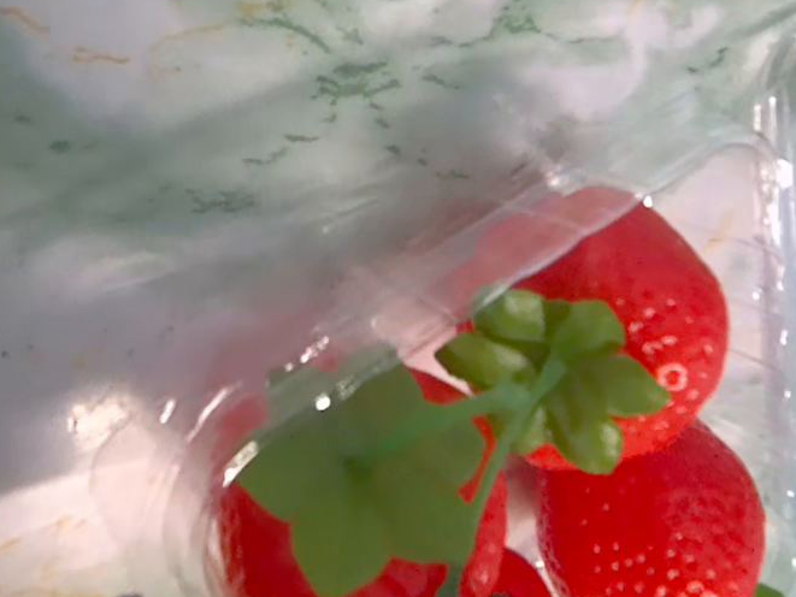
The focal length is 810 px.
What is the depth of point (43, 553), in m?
0.115
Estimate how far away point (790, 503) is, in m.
0.206
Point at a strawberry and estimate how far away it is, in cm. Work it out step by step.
Pixel: (659, 531)
Edges: (554, 582), (764, 511)
Apparent size = √((764 - 554)² + (582 - 511)²) = 222 px
Physical size ≈ 3.7 cm
Depth = focal length × physical size / apparent size = 810 × 3.7 / 222 = 13.5 cm
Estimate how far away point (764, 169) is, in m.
0.168
